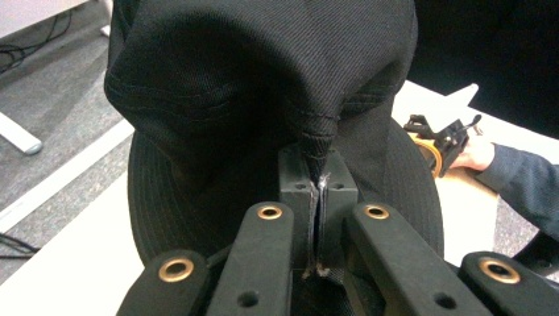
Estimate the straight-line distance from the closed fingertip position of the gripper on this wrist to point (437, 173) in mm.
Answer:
452

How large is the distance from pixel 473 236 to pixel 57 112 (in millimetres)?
1653

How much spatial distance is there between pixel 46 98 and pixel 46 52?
389mm

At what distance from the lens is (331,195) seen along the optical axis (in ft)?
0.267

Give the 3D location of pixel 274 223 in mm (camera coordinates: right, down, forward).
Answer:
(-1, 16, 70)

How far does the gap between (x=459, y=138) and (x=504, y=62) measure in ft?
2.975

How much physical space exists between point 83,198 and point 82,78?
2.399 ft

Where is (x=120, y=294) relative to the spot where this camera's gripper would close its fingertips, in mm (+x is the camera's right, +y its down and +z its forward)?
(-227, 182, 277)

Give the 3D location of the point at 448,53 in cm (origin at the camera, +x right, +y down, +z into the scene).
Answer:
(72.0, -44.1, 119.5)

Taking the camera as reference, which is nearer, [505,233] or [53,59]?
[505,233]

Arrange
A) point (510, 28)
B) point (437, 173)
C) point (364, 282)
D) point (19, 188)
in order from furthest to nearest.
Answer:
1. point (19, 188)
2. point (510, 28)
3. point (437, 173)
4. point (364, 282)

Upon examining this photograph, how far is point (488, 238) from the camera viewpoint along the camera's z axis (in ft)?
1.588

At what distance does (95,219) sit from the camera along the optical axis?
44.8 cm

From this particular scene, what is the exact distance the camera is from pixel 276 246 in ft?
0.205

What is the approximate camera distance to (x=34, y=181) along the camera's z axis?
112.7 centimetres

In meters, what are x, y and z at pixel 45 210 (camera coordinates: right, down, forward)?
(-0.876, 0.198, 1.065)

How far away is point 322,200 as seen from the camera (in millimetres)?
84

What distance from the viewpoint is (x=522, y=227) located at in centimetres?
120.7

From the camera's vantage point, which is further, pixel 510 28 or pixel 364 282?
pixel 510 28

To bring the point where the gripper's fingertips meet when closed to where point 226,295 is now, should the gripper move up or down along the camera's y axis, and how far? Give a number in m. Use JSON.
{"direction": "down", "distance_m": 0.018}

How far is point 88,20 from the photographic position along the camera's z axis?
1.770m

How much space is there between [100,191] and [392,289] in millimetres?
1289

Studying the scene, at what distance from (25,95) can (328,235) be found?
72.01 inches

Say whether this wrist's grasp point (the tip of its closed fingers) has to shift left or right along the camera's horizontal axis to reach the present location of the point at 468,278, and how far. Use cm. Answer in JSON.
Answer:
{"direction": "right", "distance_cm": 2.8}

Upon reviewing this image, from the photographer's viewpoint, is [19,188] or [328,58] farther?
[19,188]

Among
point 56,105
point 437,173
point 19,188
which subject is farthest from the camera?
point 56,105

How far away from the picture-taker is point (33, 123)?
50.72 inches
